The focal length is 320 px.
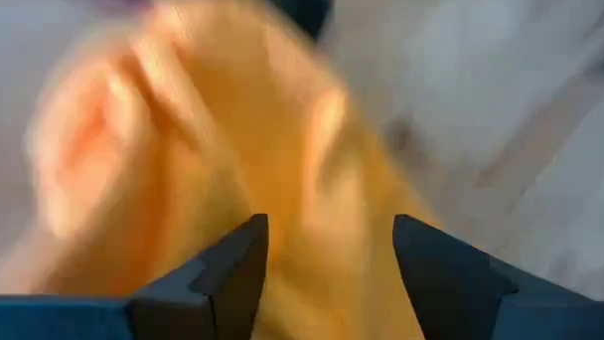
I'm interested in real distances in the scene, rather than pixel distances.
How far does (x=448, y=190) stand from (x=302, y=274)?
0.374 feet

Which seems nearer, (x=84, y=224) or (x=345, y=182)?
(x=84, y=224)

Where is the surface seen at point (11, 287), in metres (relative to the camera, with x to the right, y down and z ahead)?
(-0.099, 0.040, 0.107)

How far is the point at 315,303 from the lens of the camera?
14.2cm

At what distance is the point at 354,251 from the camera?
0.501ft

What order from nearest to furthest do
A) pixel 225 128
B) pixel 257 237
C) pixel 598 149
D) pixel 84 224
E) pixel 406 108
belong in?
pixel 257 237 < pixel 84 224 < pixel 225 128 < pixel 406 108 < pixel 598 149

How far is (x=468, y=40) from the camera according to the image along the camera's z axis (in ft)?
0.805

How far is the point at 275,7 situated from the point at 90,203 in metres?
0.138

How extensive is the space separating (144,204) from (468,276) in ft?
0.377

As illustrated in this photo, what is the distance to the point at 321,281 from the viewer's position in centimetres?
14.5

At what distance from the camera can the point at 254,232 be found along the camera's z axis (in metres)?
0.088

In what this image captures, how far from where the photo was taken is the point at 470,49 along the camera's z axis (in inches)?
9.57

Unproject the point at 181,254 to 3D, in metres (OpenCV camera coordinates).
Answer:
(-0.047, 0.033, 0.124)

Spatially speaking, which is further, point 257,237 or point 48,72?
point 48,72

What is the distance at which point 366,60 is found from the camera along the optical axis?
7.92 inches

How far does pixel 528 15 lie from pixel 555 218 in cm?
18.4

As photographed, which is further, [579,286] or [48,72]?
[579,286]

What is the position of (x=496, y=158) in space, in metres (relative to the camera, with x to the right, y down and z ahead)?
(0.135, -0.008, 0.223)

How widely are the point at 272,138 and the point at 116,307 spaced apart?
12.6cm

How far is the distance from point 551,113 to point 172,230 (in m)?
0.299

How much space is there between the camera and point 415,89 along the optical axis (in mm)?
211

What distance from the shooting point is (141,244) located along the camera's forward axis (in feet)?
0.406

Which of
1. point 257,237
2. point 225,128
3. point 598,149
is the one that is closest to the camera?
point 257,237
